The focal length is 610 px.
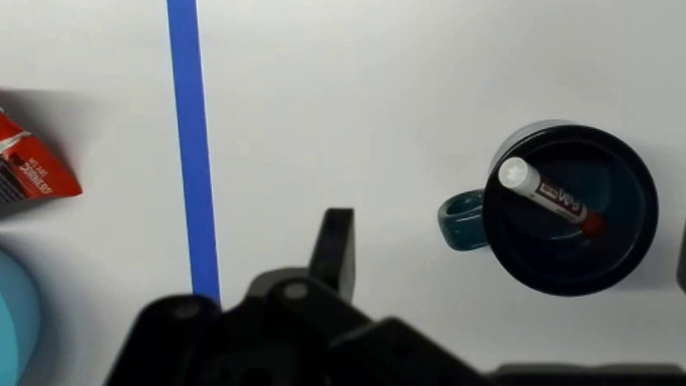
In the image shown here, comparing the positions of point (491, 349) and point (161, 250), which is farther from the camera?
point (161, 250)

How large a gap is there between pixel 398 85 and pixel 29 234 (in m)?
0.342

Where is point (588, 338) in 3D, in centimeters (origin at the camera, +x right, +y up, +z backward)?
(18.9, -11.2, -46.0)

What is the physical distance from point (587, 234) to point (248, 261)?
265 mm

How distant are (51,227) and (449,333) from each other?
34.4cm

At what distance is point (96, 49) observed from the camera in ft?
1.634

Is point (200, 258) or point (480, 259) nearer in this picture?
point (480, 259)

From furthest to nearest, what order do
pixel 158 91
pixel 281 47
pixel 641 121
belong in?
pixel 158 91 → pixel 281 47 → pixel 641 121

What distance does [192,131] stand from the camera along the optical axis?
1.624 feet

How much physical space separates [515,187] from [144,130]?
308 millimetres

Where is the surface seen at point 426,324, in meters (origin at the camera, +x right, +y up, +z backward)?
(0.067, -0.105, -0.486)

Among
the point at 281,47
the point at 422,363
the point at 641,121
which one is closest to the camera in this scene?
the point at 422,363

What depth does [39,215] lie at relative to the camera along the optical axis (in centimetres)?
54.2

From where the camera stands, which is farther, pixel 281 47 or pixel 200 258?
pixel 200 258

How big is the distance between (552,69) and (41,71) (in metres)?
0.402

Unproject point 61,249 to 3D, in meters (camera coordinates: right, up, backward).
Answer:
(-0.237, -0.047, -0.545)

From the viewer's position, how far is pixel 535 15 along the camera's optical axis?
0.417 m

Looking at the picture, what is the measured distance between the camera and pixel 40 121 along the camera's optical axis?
1.715 feet

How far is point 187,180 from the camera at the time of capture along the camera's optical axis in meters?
0.505

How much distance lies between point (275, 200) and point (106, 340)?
204 mm

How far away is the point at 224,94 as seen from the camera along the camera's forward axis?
0.482m

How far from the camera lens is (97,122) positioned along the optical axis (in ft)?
1.677

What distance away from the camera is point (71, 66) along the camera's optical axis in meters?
0.506
